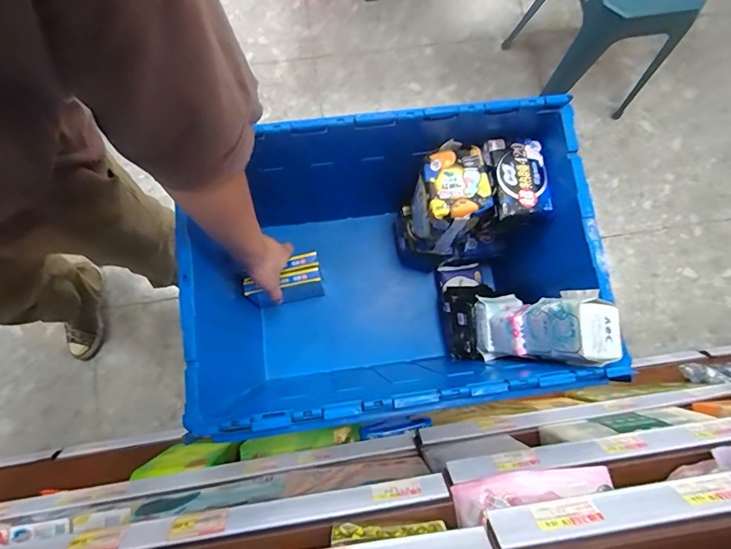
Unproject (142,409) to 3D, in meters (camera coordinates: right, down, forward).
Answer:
(-0.710, 0.429, 1.356)

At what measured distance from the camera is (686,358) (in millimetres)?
1275

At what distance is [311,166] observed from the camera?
0.716 metres

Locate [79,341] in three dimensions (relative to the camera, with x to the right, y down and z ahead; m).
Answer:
(-0.904, 0.212, 1.347)

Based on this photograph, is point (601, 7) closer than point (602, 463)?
No

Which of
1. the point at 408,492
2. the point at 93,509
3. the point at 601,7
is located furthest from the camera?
the point at 601,7

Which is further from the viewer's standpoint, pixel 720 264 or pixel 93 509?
pixel 720 264

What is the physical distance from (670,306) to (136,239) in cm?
165.2

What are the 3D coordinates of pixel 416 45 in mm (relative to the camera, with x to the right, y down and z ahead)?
(196, -881, 1640)

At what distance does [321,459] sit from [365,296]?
0.349 m

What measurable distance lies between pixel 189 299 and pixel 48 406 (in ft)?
3.848

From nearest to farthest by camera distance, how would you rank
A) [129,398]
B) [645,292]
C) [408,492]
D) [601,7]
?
[408,492]
[601,7]
[129,398]
[645,292]

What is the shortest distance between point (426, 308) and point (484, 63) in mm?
1230

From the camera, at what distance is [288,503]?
57.0cm

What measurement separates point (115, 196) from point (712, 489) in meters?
0.787

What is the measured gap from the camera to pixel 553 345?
1.984ft

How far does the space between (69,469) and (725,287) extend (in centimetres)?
212.3

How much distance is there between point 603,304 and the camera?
1.850 feet

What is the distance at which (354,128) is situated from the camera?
0.625 m

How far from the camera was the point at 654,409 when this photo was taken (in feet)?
2.869

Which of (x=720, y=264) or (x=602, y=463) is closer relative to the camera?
(x=602, y=463)

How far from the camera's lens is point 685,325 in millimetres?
1461

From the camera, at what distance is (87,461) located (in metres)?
1.128
